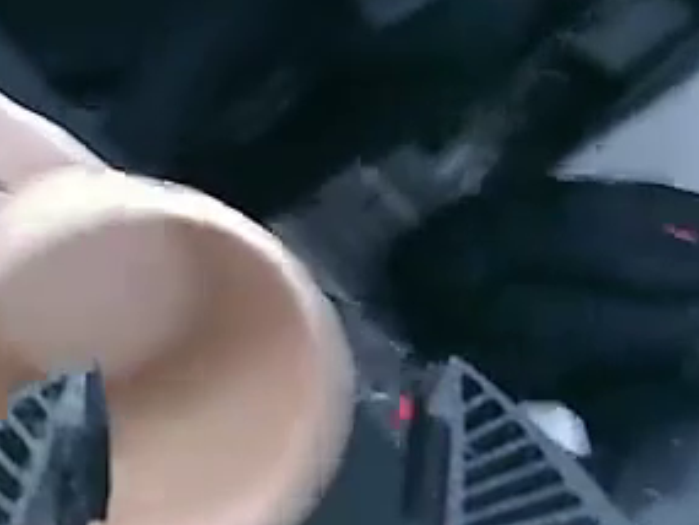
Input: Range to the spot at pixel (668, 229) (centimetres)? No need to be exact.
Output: 124 cm
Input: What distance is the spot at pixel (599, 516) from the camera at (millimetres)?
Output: 107 mm
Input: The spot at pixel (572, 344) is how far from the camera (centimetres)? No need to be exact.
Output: 124 cm
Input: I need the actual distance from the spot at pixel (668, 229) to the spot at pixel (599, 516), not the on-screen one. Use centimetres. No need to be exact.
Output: 117 cm
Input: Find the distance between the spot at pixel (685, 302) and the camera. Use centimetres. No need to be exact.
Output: 119 cm
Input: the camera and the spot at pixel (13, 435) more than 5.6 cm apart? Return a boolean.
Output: true
